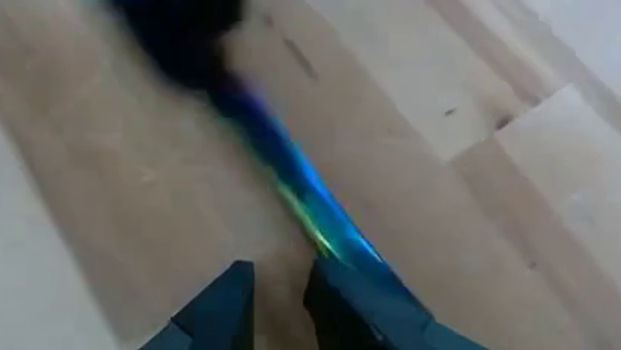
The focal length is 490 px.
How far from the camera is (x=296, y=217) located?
11.5 cm

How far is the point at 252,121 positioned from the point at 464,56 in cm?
6.0

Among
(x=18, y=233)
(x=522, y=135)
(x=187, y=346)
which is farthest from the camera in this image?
(x=522, y=135)

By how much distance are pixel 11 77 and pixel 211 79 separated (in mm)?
50

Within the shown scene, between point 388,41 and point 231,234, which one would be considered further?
point 388,41

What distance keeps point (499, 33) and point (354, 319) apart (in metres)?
0.100

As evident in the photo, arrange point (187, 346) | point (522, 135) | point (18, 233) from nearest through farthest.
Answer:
1. point (187, 346)
2. point (18, 233)
3. point (522, 135)

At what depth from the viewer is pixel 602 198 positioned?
130mm

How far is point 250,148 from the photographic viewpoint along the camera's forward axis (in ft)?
0.390

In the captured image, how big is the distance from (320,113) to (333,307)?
5.4 centimetres

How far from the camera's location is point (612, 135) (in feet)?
0.450

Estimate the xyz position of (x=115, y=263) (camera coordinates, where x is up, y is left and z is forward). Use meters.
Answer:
(-0.020, 0.044, 0.105)

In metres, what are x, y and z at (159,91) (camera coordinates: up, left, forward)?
(0.021, 0.038, 0.120)

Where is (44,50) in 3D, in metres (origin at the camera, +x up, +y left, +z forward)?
(0.032, 0.068, 0.119)

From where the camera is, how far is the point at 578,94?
140 mm

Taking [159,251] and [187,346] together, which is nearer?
[187,346]

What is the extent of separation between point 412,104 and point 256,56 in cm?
4.2

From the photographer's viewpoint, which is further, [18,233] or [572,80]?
[572,80]

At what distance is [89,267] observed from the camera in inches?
4.08

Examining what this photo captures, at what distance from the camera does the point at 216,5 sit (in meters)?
0.129

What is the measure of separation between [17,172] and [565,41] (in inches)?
5.85

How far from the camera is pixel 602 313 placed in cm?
12.1

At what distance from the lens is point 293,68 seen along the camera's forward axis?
128 mm
